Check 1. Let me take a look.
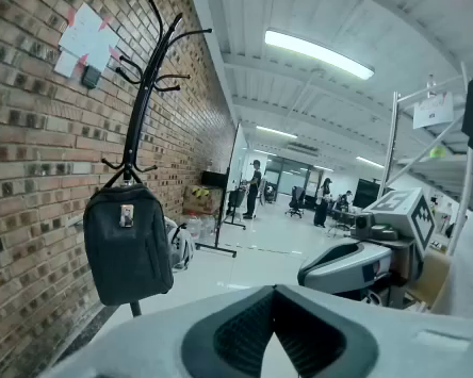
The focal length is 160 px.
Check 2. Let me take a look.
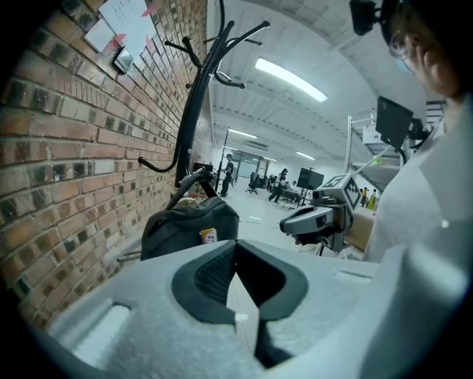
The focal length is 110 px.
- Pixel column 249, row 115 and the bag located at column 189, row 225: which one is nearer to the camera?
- The bag located at column 189, row 225, it seems.
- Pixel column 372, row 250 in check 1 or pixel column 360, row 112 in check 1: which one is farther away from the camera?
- Pixel column 360, row 112 in check 1 is further.
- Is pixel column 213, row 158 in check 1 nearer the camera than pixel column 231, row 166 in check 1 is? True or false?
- False
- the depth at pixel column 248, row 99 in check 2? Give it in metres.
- Pixel column 248, row 99 in check 2 sits about 2.5 m away.
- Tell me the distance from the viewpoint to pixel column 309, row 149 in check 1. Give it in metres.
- The depth is 4.3 m.
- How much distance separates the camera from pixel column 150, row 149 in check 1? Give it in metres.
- That's 1.3 m.
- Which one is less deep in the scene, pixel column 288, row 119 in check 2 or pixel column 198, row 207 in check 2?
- I'd say pixel column 198, row 207 in check 2.
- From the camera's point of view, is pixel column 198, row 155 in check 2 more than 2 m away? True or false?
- True
